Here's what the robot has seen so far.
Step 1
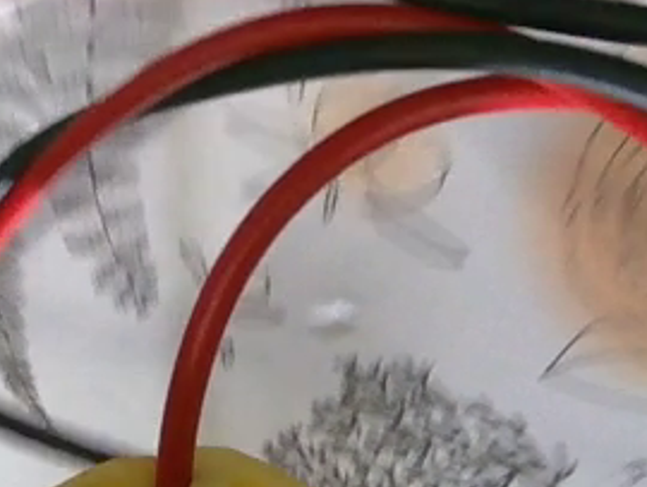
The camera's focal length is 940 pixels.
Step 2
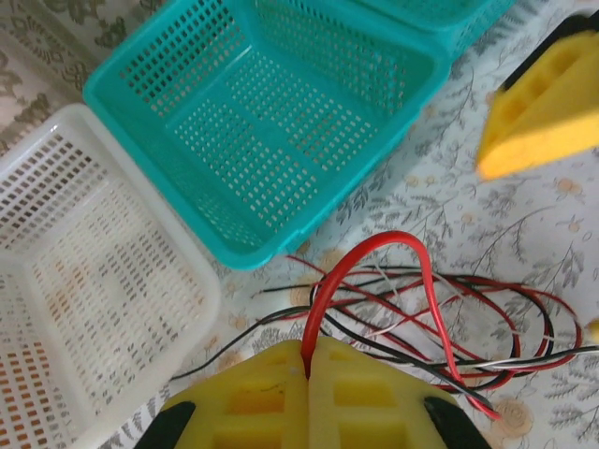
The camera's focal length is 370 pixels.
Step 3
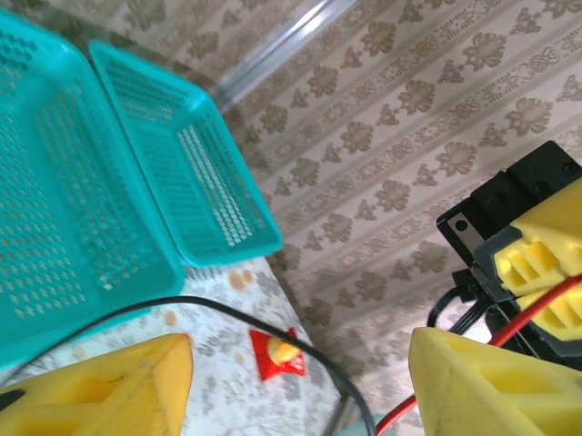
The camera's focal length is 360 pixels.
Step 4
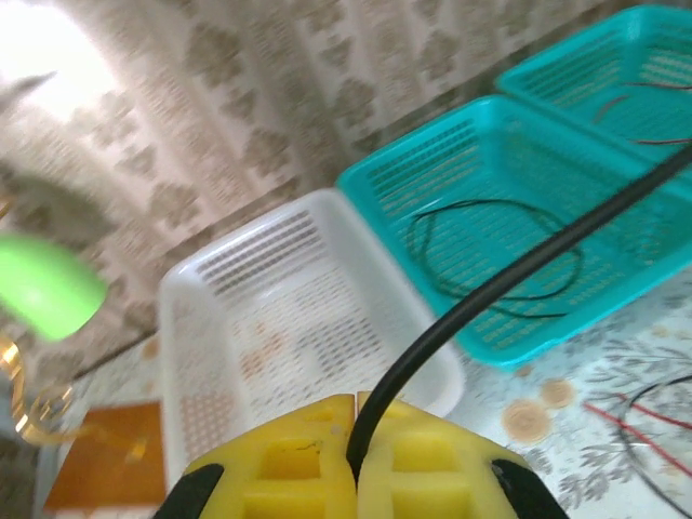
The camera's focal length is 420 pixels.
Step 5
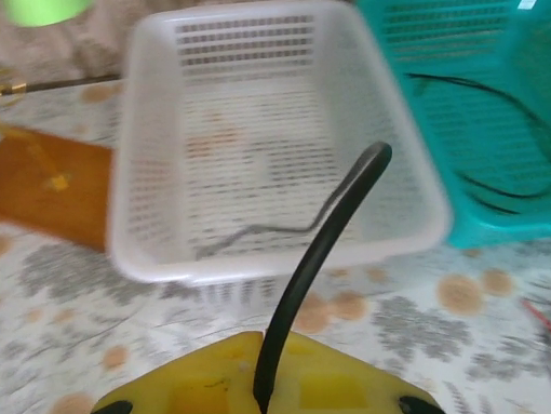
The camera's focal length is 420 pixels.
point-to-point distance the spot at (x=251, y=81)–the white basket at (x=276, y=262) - 327 millimeters
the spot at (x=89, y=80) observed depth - 590 millimeters
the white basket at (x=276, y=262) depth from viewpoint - 307 millimeters
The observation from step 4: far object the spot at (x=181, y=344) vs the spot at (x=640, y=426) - The spot at (x=181, y=344)
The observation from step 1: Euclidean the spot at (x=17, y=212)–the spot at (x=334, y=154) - 44 millimeters
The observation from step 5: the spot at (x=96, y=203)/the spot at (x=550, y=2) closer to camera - The spot at (x=96, y=203)
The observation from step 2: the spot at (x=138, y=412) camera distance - 378 millimeters
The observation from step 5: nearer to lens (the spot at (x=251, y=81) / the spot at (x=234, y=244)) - The spot at (x=234, y=244)
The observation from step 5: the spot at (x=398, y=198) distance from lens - 378 millimeters
